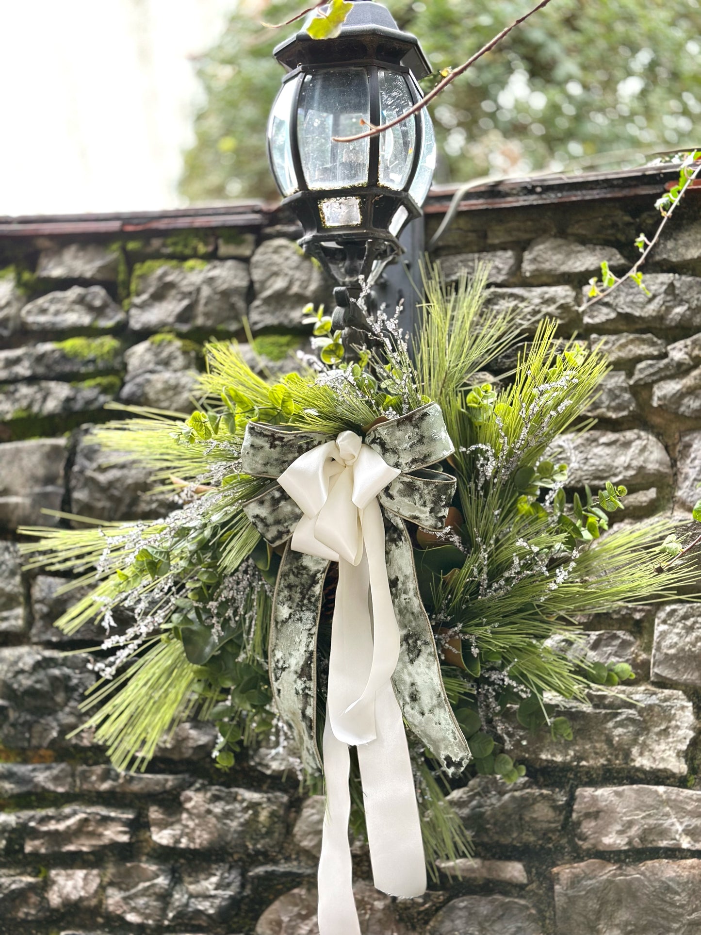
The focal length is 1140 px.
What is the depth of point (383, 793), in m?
1.47
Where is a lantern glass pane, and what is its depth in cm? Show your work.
Pixel: (329, 121)
Endpoints: (332, 187), (335, 69)
Span in pixels = sqrt((335 - 332)**2 + (187 - 69)**2) = 118 px
True span ~ 15.2 cm
Distance from the camera = focal length * true span / span in pixels = 1140 * 15.2 / 118 = 146.8 cm
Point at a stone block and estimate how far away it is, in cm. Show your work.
Pixel: (221, 820)
Endpoints: (150, 823), (285, 818)
Span in pixels = sqrt((285 - 150)**2 + (823 - 818)**2) = 135 px
True span ~ 21.5 cm
Distance from the camera = focal length * true span / span in pixels = 1140 * 21.5 / 135 = 181.6 cm
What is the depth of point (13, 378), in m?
2.04
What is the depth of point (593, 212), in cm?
186.3
